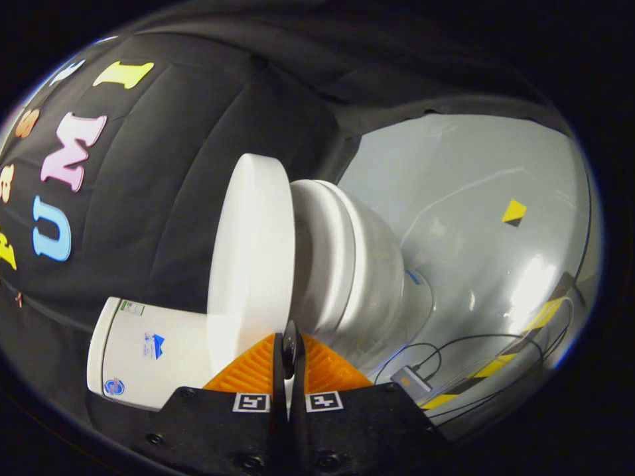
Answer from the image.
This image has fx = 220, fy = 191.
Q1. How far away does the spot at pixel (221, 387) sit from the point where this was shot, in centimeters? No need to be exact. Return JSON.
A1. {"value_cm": 7}

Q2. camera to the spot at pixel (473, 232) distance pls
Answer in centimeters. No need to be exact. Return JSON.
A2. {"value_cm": 37}

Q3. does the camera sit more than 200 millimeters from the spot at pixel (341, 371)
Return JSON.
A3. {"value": false}

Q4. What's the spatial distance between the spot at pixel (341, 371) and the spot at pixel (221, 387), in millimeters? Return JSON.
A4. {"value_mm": 60}

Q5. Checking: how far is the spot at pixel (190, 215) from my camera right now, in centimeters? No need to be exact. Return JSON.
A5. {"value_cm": 69}

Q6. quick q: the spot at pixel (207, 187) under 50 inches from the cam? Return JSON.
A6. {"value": true}

